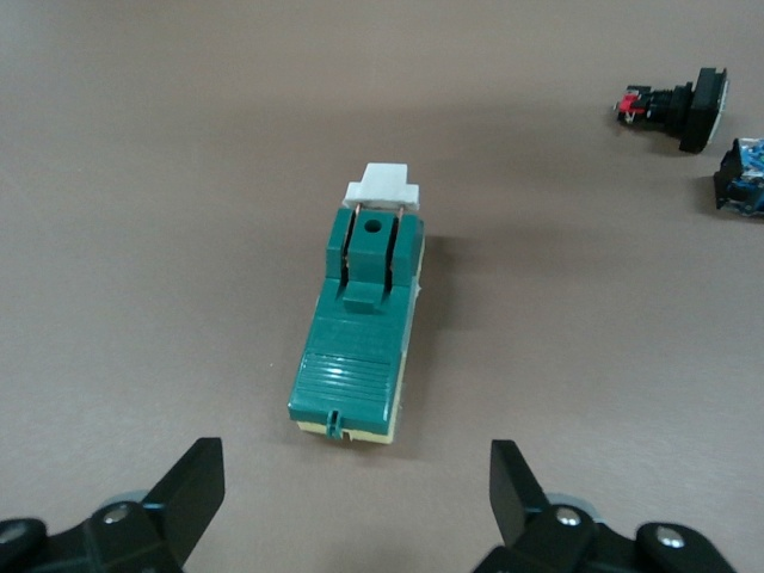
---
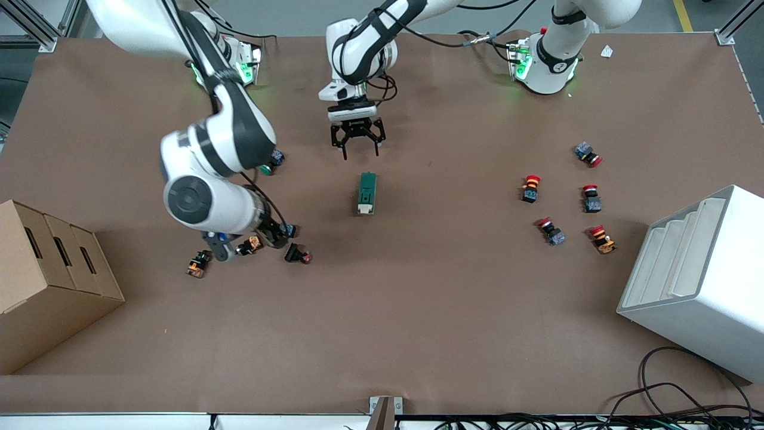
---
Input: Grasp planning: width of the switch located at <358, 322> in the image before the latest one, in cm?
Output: about 4.7 centimeters
